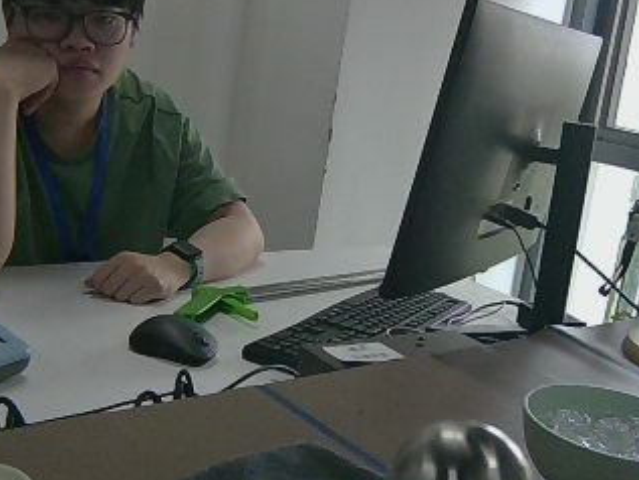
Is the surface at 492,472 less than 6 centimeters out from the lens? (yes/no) No.
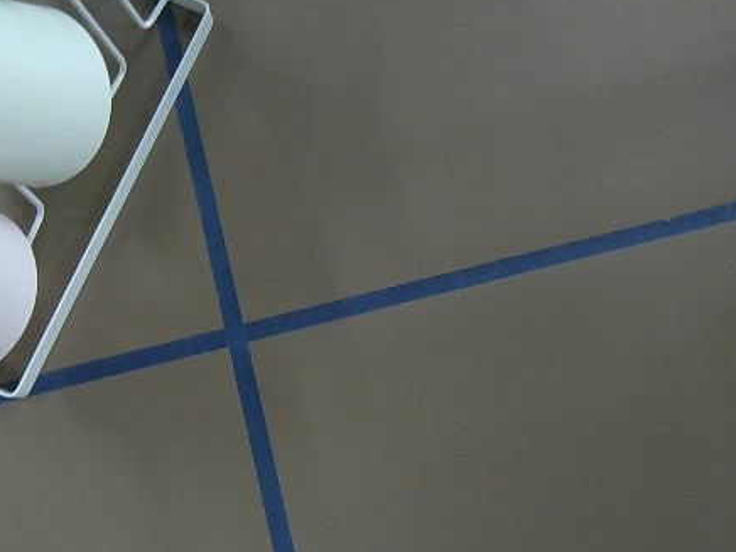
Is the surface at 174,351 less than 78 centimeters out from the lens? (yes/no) Yes.
